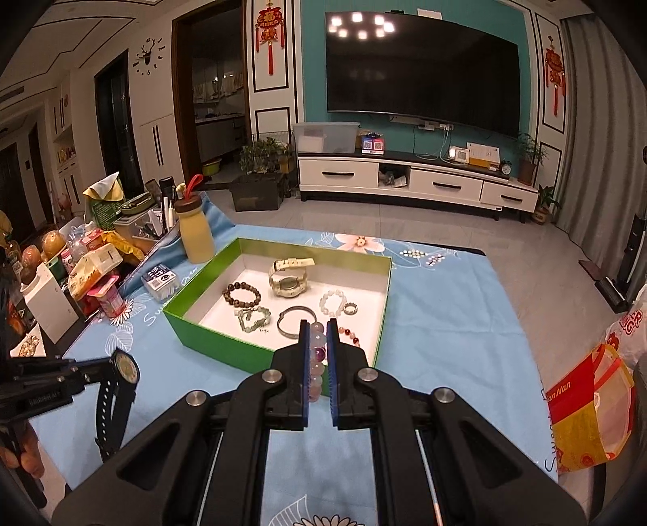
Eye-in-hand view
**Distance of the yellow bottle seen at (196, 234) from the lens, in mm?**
roughly 474 mm

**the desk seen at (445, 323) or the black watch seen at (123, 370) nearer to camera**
the black watch

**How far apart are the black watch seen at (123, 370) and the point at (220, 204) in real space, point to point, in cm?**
roughly 209.6 cm

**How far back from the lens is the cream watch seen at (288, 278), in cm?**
roughly 41.7 cm

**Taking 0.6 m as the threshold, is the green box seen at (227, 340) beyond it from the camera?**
no

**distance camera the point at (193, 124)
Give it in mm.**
roughly 2215 mm

